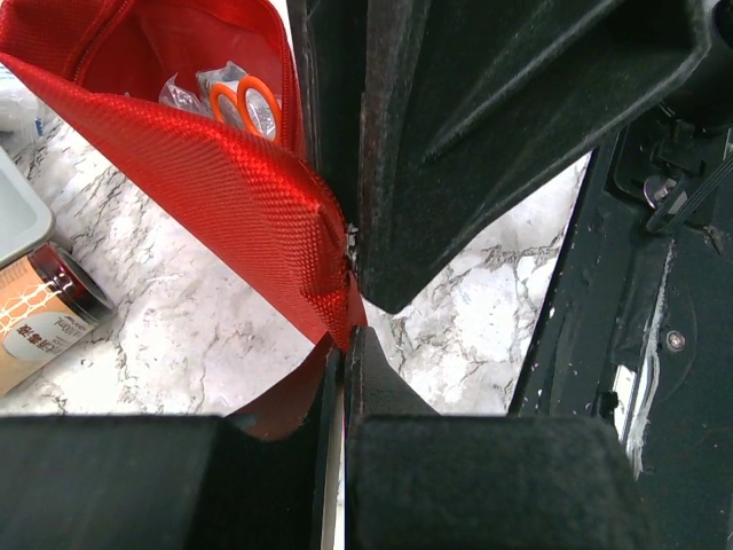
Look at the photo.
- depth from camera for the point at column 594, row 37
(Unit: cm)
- 8.2 cm
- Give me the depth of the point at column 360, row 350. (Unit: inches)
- 4.6 in
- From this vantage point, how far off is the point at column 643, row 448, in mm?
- 241 mm
